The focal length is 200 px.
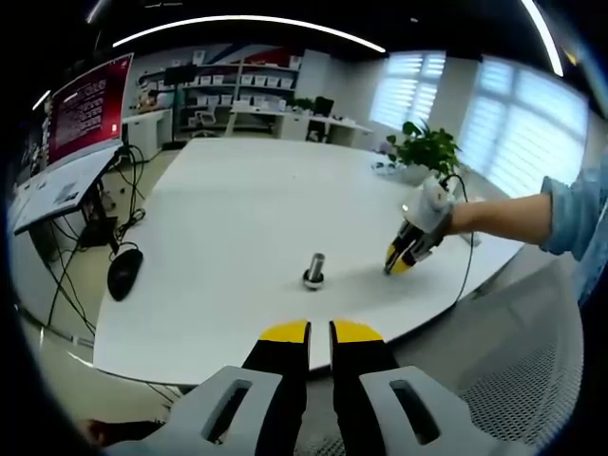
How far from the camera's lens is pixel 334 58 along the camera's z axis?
13.371 ft

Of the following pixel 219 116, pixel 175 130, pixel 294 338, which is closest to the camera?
pixel 294 338

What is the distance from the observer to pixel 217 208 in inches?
18.37

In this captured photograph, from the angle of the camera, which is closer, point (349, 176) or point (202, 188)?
point (202, 188)

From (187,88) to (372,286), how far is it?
6.094 metres

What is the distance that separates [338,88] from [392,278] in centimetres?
593.3

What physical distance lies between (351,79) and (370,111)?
1.576m

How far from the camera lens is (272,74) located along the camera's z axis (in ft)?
13.171

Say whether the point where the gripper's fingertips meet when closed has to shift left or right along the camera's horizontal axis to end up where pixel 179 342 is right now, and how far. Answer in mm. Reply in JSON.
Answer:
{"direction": "left", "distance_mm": 194}

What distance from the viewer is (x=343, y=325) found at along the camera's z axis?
0.096 m

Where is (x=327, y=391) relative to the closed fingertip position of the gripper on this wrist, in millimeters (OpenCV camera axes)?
(16, 164, 83)

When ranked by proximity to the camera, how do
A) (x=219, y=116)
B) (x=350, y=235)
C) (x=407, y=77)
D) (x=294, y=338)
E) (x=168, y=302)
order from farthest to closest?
(x=219, y=116)
(x=407, y=77)
(x=350, y=235)
(x=168, y=302)
(x=294, y=338)

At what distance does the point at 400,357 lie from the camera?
0.864 ft

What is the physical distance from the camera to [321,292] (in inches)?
13.47

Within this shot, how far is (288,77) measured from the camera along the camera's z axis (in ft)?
13.686

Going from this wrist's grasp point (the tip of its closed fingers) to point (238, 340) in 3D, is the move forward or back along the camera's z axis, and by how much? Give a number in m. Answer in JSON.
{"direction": "forward", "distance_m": 0.115}

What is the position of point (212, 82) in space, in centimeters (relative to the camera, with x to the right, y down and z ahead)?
(-274.3, -390.9, 365.1)

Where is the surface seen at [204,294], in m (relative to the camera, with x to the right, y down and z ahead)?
(-0.183, 0.102, 0.281)

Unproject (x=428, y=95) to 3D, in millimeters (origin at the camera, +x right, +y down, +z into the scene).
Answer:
(1865, -2271, 2408)

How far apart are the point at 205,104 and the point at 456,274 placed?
19.468 ft

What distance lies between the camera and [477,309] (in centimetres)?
36.5

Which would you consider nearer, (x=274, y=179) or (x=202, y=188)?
(x=202, y=188)

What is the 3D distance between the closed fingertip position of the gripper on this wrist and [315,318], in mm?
193

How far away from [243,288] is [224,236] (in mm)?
142

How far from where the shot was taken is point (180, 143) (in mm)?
3030

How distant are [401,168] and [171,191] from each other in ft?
3.403

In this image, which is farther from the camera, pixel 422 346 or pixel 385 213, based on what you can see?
pixel 385 213
